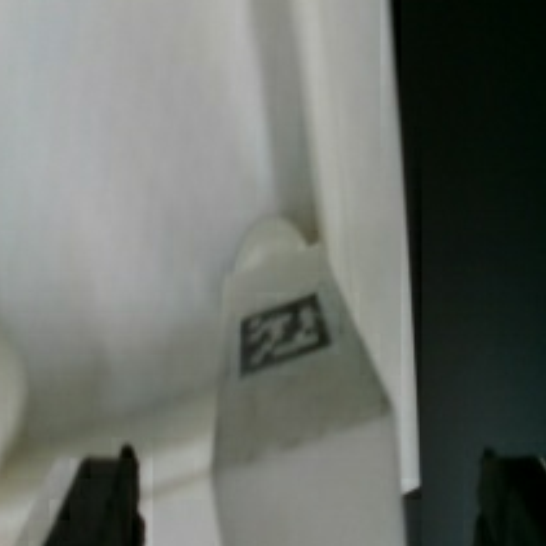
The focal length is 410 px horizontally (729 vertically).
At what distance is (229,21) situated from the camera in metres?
0.150

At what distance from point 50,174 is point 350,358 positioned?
12.2 centimetres

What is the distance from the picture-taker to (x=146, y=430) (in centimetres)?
16.7

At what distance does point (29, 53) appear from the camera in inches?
5.75

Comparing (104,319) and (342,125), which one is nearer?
(342,125)

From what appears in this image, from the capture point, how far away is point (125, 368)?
163 millimetres

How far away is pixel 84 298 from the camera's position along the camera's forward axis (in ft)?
0.520

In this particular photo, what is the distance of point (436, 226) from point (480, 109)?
30 millimetres

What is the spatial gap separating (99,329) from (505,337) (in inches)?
6.63

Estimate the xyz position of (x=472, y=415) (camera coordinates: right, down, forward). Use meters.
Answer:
(0.088, 0.035, 0.179)

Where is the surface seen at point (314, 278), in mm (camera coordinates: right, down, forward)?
(12, 1, 116)

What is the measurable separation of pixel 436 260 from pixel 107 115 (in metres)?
0.132

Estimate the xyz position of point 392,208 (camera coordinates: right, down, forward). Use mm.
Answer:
(40, -12, 137)

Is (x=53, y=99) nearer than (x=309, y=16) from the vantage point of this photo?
No

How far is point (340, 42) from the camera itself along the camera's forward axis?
0.129 meters

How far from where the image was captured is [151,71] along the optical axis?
150mm

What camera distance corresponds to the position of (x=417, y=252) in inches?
6.57

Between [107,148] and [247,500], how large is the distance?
10.9cm

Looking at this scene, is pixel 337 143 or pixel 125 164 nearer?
pixel 337 143

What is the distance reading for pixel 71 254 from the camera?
156 millimetres

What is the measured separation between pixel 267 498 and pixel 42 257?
12.2 centimetres
